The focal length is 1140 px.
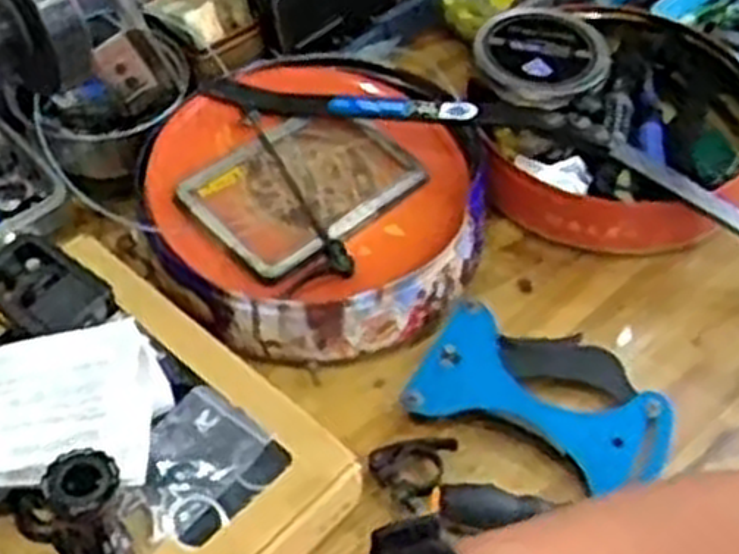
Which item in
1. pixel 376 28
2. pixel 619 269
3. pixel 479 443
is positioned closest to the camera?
pixel 479 443

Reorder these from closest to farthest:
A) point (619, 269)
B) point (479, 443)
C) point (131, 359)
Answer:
1. point (131, 359)
2. point (479, 443)
3. point (619, 269)

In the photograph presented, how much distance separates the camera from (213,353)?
867mm

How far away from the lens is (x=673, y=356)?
0.978 m

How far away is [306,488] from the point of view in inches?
31.87

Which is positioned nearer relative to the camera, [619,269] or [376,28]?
[619,269]

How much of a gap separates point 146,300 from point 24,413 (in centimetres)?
15.5

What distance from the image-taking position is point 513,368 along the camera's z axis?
91.4 centimetres

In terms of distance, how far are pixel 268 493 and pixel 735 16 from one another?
75.4cm

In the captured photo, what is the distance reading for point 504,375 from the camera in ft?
2.984

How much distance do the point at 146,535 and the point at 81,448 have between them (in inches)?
3.23

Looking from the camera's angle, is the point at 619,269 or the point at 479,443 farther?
the point at 619,269

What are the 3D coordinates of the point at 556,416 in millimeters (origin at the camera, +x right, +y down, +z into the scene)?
(144, 107, 901)

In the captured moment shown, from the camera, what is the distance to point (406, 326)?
3.074 ft

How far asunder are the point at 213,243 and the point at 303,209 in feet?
0.259

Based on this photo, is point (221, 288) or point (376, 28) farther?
point (376, 28)

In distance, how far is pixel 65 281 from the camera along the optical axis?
87.6cm

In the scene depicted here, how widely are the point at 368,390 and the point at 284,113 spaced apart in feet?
0.846

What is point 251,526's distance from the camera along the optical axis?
2.609ft

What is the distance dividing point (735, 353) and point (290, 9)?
21.14 inches

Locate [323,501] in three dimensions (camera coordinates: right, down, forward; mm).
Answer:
(-33, 155, 808)

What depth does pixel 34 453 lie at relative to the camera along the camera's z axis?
29.30 inches

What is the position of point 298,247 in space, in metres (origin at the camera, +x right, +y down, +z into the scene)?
(-0.057, -0.024, 0.906)
